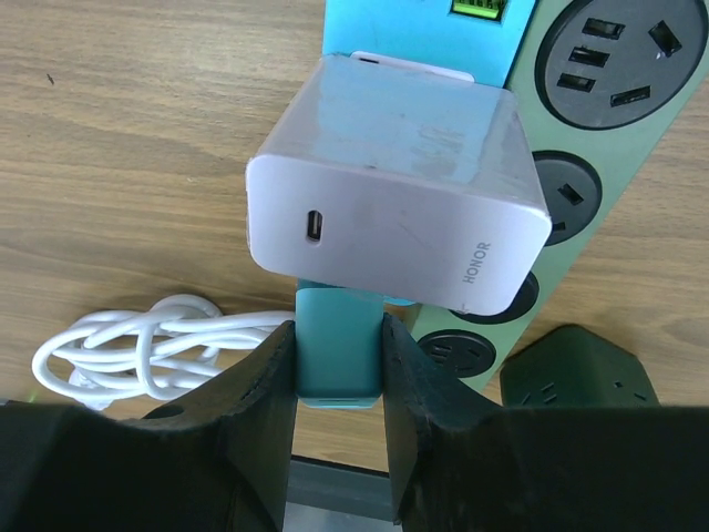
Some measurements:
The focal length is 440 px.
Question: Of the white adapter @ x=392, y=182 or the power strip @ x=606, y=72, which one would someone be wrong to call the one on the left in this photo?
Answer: the power strip

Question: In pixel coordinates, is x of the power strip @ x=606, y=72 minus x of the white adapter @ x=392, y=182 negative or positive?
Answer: positive

